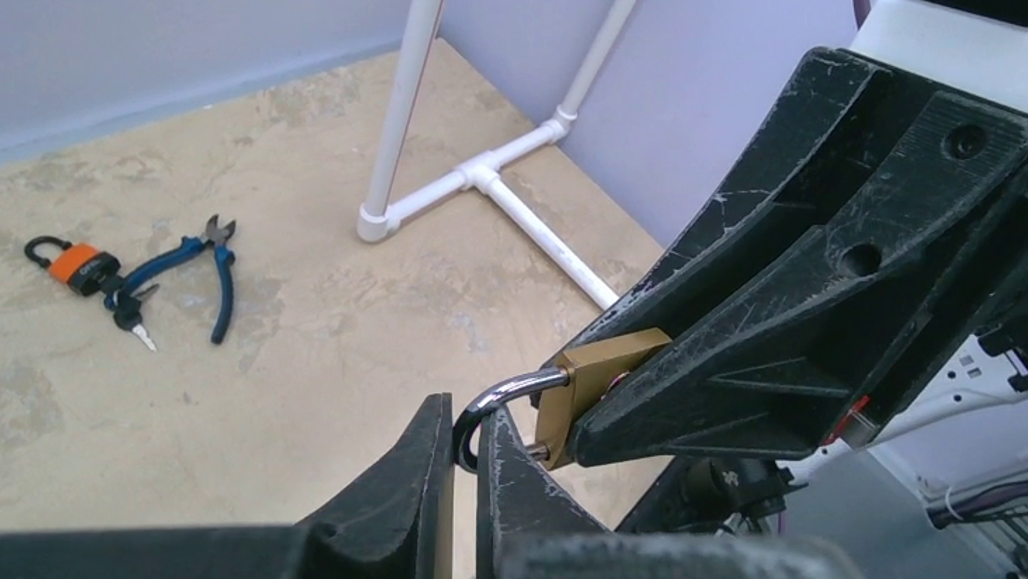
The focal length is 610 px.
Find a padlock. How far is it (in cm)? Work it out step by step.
Position in the image: (87, 267)
Edges: (25, 245), (120, 285)
Size in the image = √((120 - 25)² + (285 - 245)²) = 103 px
Actual size ≈ 10.5 cm
Distance from the camera = focal length × actual size / size in the image = 610 × 10.5 / 103 = 62.2 cm
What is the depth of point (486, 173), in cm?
80.9
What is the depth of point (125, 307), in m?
0.57
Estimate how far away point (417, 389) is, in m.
0.65
